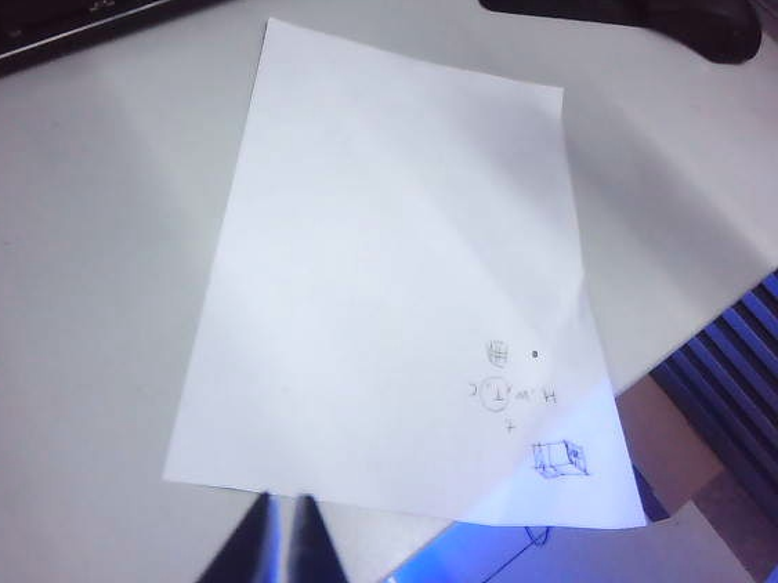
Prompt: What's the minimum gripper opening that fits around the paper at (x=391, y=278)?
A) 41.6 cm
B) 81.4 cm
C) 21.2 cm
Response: C

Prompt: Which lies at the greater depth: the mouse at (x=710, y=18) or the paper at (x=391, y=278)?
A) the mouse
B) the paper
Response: A

